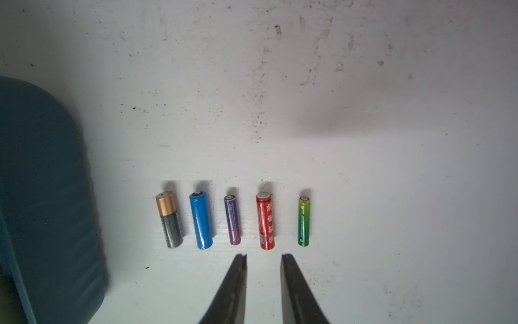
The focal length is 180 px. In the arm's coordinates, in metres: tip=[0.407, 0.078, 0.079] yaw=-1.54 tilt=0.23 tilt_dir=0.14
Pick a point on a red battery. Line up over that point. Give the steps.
Red battery: at (263, 198)
Where the gripper would land: (261, 207)
Offset right in the image: about 0.001 m
Offset up in the image: about 0.008 m
Image right, in the arm's axes = (cos(yaw), sin(yaw)) = (cos(-1.54), sin(-1.54)) = (0.031, -1.000)
Image up, in the arm's axes = (-sin(yaw), cos(yaw)) = (1.000, 0.031)
Move = offset right * image right + offset up * image up = 0.001 * (0.031, -1.000) + 0.008 * (1.000, 0.031) = (0.008, -0.001) m
Goal = tip + move = (0.407, 0.078) + (0.008, -0.001) = (0.415, 0.077) m
Length of the move = sqrt(0.008^2 + (-0.001)^2) = 0.008 m
Already lined up (within 0.02 m)? 0.008 < 0.02, so yes
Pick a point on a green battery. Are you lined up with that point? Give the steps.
Green battery: at (304, 203)
Where the gripper would land: (261, 207)
Offset right in the image: about 0.037 m
Offset up in the image: about 0.003 m
Image right, in the arm's axes = (cos(yaw), sin(yaw)) = (cos(-1.54), sin(-1.54)) = (0.031, -1.000)
Image up, in the arm's axes = (-sin(yaw), cos(yaw)) = (1.000, 0.031)
Move = offset right * image right + offset up * image up = 0.037 * (0.031, -1.000) + 0.003 * (1.000, 0.031) = (0.004, -0.037) m
Goal = tip + move = (0.407, 0.078) + (0.004, -0.037) = (0.411, 0.041) m
Length of the move = sqrt(0.004^2 + (-0.037)^2) = 0.037 m
Lined up (within 0.02 m)? 0.037 >= 0.02, so no
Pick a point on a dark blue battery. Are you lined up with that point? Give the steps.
Dark blue battery: at (198, 197)
Where the gripper would land: (261, 207)
Offset right in the image: about -0.054 m
Offset up in the image: about 0.008 m
Image right, in the arm's axes = (cos(yaw), sin(yaw)) = (cos(-1.54), sin(-1.54)) = (0.031, -1.000)
Image up, in the arm's axes = (-sin(yaw), cos(yaw)) = (1.000, 0.031)
Move = offset right * image right + offset up * image up = -0.054 * (0.031, -1.000) + 0.008 * (1.000, 0.031) = (0.006, 0.054) m
Goal = tip + move = (0.407, 0.078) + (0.006, 0.054) = (0.413, 0.132) m
Length of the move = sqrt(0.006^2 + 0.054^2) = 0.054 m
Lined up (within 0.02 m)? 0.054 >= 0.02, so no
